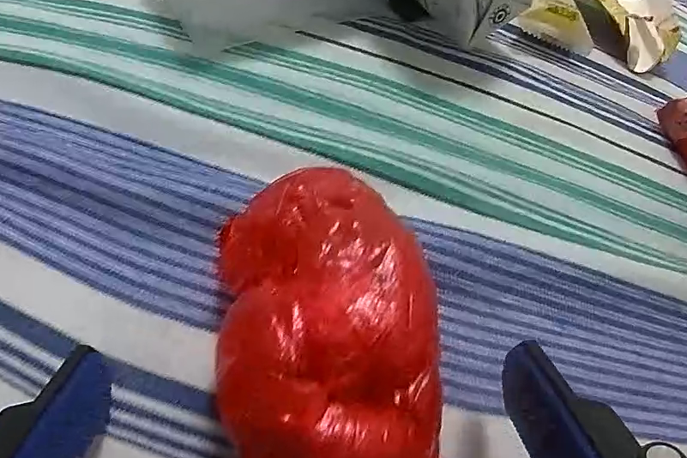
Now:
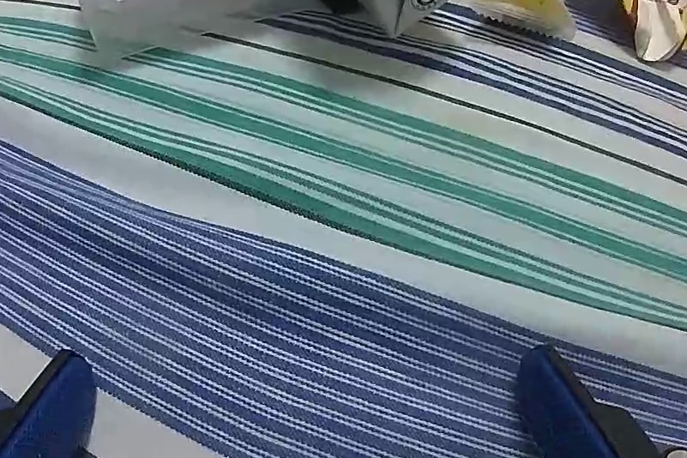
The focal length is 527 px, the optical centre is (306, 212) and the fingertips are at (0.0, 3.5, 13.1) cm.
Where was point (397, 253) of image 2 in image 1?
[520, 229]
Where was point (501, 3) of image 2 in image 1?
[540, 23]
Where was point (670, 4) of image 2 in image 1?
[647, 21]
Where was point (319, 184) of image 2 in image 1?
[450, 174]
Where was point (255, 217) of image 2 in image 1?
[407, 202]
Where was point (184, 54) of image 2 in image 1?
[285, 50]
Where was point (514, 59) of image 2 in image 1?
[551, 71]
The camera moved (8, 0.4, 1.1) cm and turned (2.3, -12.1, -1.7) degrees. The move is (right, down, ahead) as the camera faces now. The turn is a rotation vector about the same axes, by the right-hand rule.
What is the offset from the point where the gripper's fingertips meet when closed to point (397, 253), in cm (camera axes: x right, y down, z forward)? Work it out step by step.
Same point in image 1: (520, 229)
Lens distortion: small
With the camera's turn undone = (520, 229) rotated by (-2.3, 12.1, 1.7) degrees = (664, 263)
Disparity in x = 664 − 397 = 267 px
Pixels from centre = 664 − 306 = 358 px
Depth = (focal length × move right − pixels from centre × move ahead) ÷ disparity = (527 × 8 − 358 × 1.1) ÷ 267 = (4216 − 393.8) ÷ 267 = 3822.2 ÷ 267 = 14.3 cm
Right of the camera = (x − centre x) × depth ÷ focal length = (397 − 306) × 14.3 ÷ 527 = 2.5 cm
Down from the camera = (y − centre y) × depth ÷ focal length = (253 − 212) × 14.3 ÷ 527 = 1.1 cm
From the fingertips = (right, down, depth) − fingertips = (2.5, 1.1, 14.3) − (0.0, 3.5, 13.1) = (2.5, -2.4, 1.2) cm
Between the fingers? no
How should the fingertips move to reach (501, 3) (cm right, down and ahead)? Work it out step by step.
Same point in image 1: (540, 23)
Lens distortion: too large to triangulate
Depth by eye ≈ 18.1 cm
Right of the camera ≈ 7.5 cm
Down from the camera ≈ -8.1 cm
From the fingertips = (right, down, depth) − fingertips = (7.5, -8.1, 18.1) − (0.0, 3.5, 13.1) = (7.5, -11.6, 5.0) cm
Between the fingers? no
